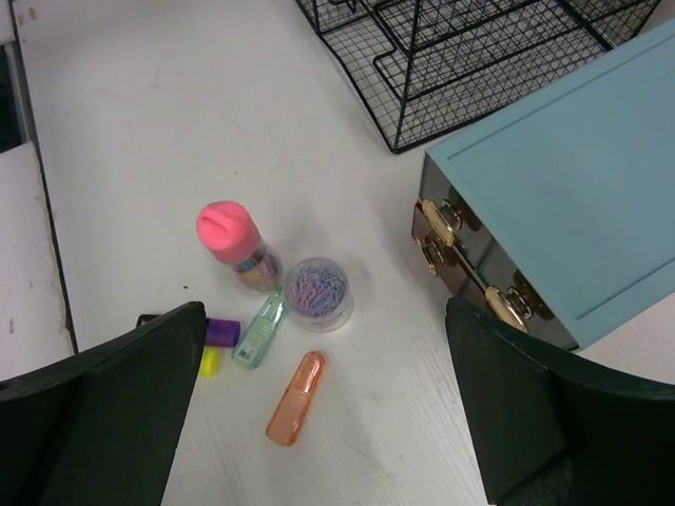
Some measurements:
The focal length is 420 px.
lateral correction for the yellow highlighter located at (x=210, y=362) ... Left.
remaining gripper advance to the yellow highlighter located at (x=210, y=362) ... 9.3 cm.
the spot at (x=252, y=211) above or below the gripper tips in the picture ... Above.
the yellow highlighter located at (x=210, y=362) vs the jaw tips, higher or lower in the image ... Lower.
